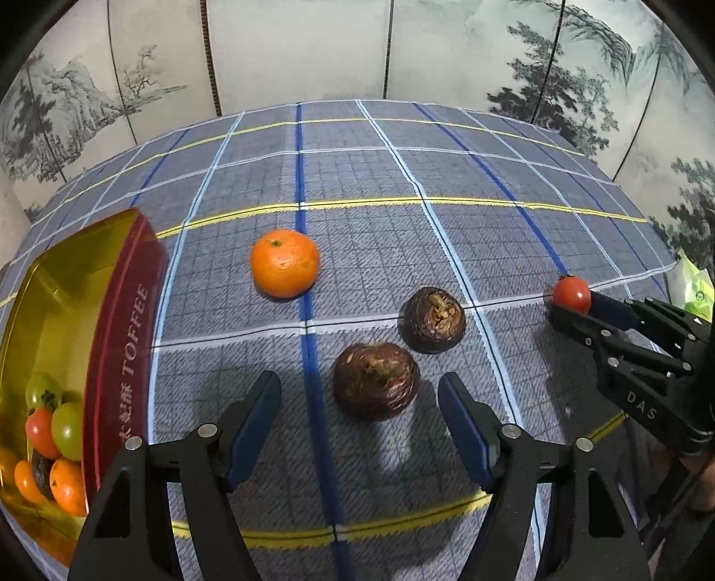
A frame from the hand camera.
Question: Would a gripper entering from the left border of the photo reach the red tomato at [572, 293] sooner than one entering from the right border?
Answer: no

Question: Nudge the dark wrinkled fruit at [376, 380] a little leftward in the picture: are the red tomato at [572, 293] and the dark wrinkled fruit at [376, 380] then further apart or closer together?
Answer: further apart

